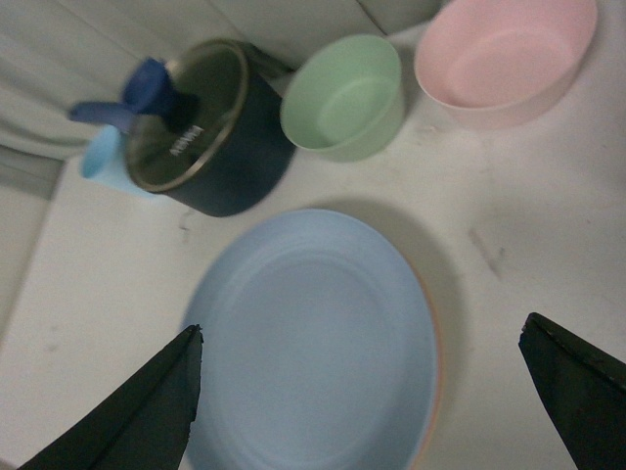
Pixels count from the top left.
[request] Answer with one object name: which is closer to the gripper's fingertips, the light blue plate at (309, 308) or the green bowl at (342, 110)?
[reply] the light blue plate
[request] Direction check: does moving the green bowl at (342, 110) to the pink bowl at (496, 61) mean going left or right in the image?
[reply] right
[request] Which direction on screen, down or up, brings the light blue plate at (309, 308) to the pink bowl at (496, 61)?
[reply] up
